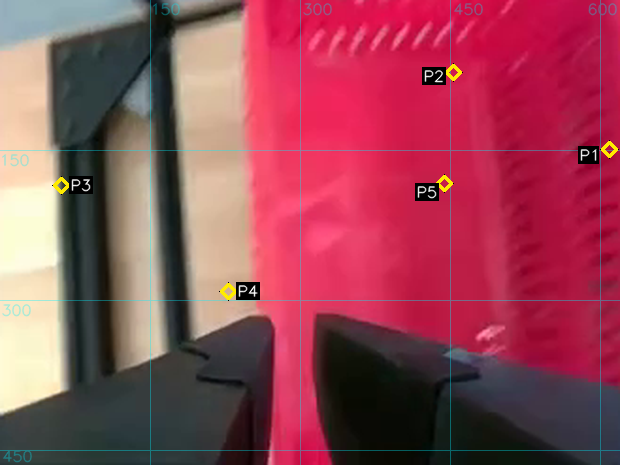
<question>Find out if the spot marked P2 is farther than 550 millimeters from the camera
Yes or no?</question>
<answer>No</answer>
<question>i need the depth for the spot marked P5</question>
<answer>Approx. 243 millimeters</answer>
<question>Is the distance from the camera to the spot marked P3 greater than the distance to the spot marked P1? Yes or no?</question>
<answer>Yes</answer>
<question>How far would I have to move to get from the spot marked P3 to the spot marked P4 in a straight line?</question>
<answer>Approx. 100 millimeters</answer>
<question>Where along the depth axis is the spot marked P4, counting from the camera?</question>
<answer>Approx. 241 millimeters</answer>
